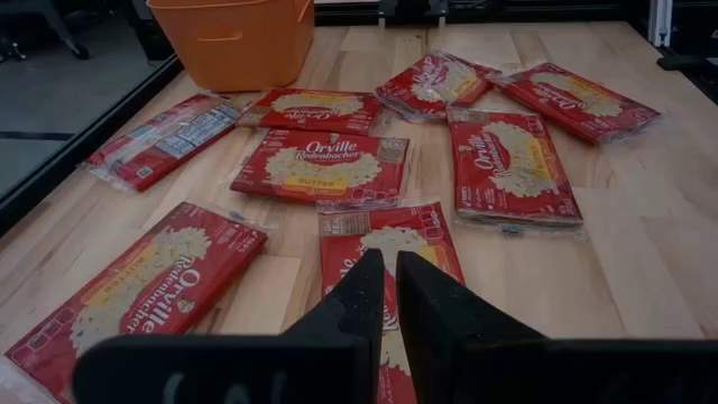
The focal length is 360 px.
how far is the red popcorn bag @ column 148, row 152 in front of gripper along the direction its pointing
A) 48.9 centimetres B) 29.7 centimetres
B
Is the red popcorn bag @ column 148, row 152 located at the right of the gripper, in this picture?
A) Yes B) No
B
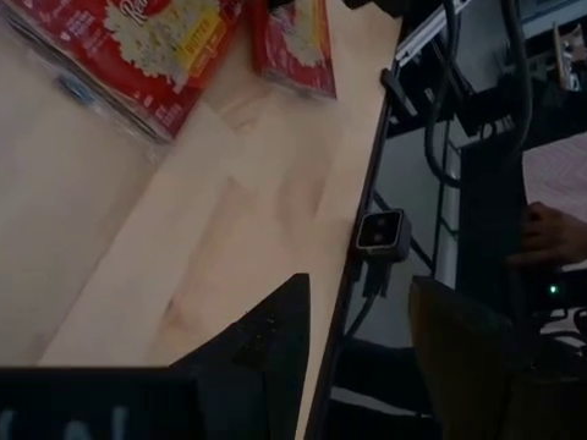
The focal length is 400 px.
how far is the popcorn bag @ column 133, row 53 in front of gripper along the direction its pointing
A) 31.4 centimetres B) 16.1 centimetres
B
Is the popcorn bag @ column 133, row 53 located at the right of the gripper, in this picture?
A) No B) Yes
A
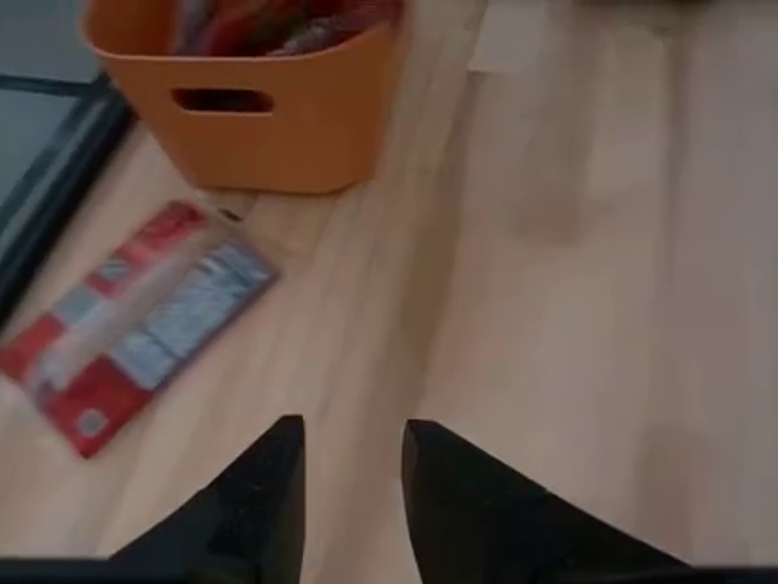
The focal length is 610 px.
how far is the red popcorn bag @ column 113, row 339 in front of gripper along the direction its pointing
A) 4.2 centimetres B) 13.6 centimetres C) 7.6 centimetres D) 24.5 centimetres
D
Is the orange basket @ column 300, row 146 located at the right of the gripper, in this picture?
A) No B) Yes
A
